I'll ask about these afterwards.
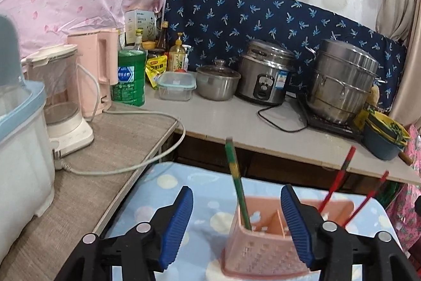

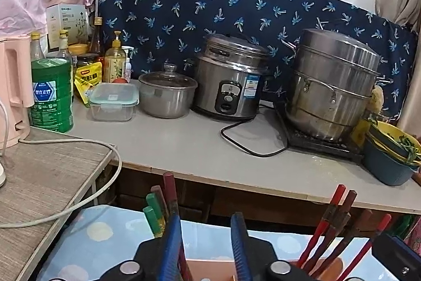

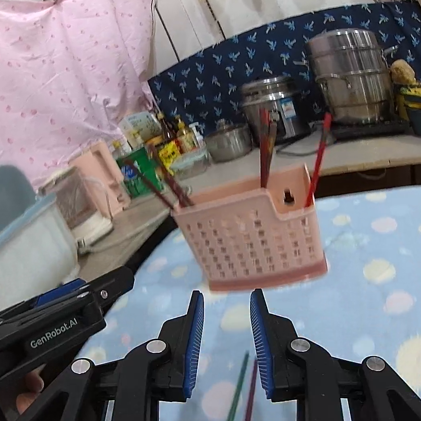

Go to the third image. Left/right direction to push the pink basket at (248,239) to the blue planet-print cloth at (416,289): right.
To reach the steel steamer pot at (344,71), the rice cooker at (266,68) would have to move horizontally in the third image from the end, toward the right.
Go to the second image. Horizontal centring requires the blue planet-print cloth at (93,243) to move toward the right.
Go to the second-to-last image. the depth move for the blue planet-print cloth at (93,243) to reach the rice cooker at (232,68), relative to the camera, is farther
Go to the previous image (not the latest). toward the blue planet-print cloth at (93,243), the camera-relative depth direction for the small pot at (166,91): closer
